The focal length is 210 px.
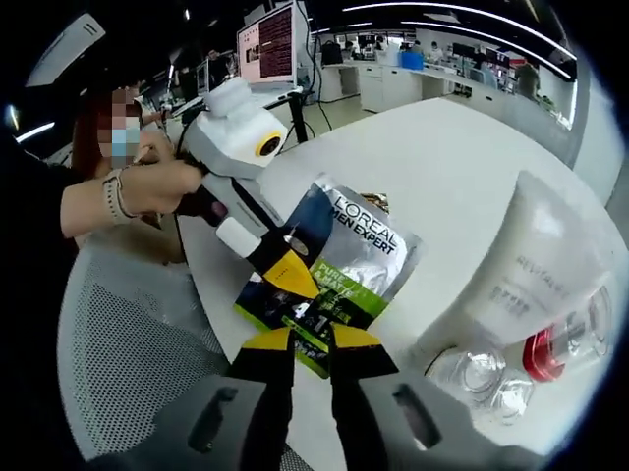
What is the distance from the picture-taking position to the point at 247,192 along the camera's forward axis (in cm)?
17.9

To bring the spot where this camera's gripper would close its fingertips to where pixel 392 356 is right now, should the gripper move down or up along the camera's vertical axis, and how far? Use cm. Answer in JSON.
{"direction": "down", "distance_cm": 6.0}

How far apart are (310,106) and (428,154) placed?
3.34 meters

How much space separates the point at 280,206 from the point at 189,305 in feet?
0.68

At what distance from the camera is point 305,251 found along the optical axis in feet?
0.56

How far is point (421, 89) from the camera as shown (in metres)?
1.87

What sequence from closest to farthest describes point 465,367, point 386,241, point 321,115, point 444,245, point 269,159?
point 465,367 → point 386,241 → point 269,159 → point 444,245 → point 321,115

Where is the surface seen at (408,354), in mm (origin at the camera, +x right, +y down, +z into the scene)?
(91, 114, 159)

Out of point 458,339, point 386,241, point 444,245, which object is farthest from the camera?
point 444,245

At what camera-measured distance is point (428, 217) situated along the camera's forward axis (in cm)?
26.2

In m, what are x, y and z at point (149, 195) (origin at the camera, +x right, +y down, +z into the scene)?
(-0.143, -0.035, 0.138)

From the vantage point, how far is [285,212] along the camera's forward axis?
1.033ft

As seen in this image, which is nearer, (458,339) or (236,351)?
(458,339)

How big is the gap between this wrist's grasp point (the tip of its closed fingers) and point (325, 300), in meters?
0.04

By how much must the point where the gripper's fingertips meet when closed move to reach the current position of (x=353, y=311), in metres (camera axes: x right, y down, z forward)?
(0.023, 0.009, 0.037)

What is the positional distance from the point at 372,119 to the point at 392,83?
219.1cm

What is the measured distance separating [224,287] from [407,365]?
9.01 inches

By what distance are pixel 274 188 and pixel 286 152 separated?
14.2cm

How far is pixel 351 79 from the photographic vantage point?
2.77 meters

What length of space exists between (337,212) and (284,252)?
52mm

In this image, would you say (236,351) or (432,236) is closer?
(236,351)

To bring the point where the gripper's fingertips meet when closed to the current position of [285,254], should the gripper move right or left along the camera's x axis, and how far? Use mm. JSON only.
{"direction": "left", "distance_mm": 32}

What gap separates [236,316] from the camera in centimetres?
21.6

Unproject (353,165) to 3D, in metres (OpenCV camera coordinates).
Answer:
(0.076, -0.133, 0.372)

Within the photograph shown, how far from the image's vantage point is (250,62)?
17.56 inches

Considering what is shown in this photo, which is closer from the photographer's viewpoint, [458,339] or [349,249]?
[458,339]

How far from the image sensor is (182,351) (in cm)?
18.0
